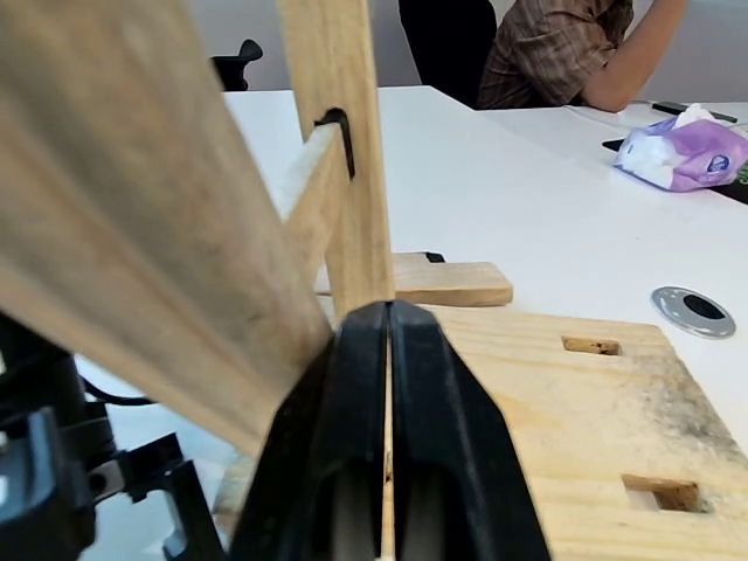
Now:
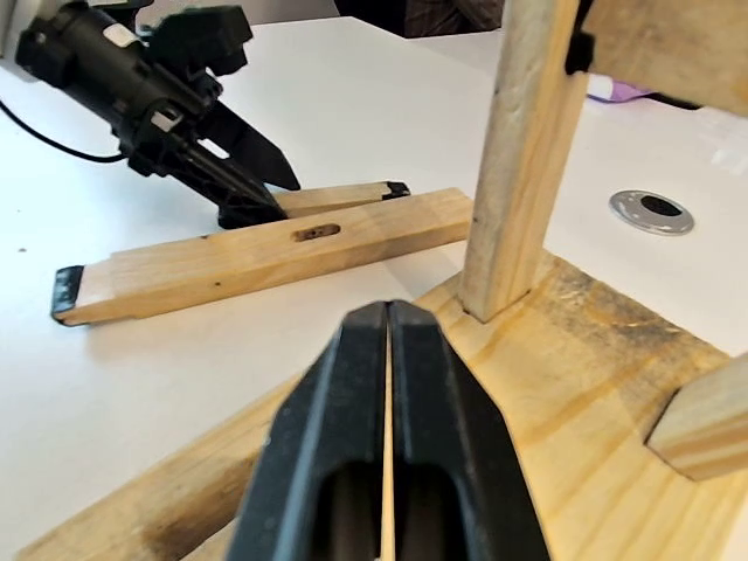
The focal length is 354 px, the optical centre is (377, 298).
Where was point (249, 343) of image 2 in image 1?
hidden
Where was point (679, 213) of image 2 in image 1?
[722, 317]
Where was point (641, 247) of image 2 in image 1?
[675, 346]
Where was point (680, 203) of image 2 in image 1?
[724, 307]
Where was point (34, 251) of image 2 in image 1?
hidden
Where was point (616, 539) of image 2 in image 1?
out of view
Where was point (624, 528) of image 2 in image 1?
out of view
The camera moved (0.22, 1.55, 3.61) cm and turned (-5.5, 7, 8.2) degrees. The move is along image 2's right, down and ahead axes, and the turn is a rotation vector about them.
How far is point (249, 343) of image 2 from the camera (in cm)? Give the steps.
In image 1: hidden, so can't triangulate
Depth by eye ≈ 18.5 cm
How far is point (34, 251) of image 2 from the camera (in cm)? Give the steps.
In image 1: hidden, so can't triangulate
Depth by eye ≈ 22.6 cm
